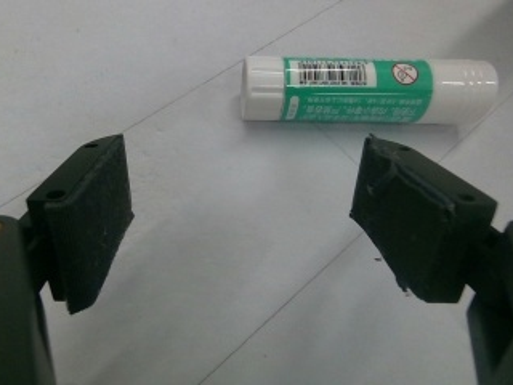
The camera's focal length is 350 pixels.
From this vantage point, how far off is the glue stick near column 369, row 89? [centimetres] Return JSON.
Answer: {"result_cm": 13.0}
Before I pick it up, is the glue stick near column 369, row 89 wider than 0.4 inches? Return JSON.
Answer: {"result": true}
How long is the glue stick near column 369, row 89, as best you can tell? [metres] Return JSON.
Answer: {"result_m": 0.097}
